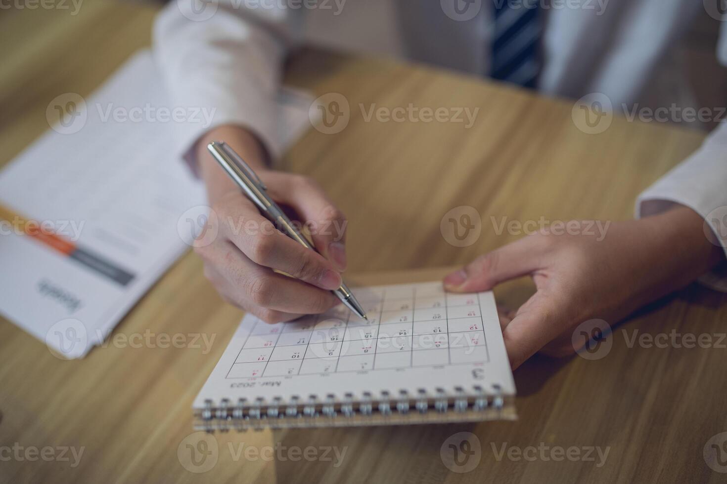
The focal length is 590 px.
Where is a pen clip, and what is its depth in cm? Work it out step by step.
Pixel: (241, 164)
Edges: (219, 141), (267, 190)
Apparent size = √((267 - 219)² + (190 - 141)²) = 69 px
Actual size ≈ 4.2 cm
Depth = focal length × actual size / apparent size = 590 × 4.2 / 69 = 35.9 cm
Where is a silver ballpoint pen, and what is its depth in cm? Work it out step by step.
Pixel: (270, 207)
Edges: (213, 141), (367, 318)
Apparent size = √((367 - 213)² + (318 - 141)²) = 235 px
Actual size ≈ 14.2 cm
Depth = focal length × actual size / apparent size = 590 × 14.2 / 235 = 35.7 cm
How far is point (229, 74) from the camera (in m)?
0.486
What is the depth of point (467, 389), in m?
0.286
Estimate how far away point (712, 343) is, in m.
0.352
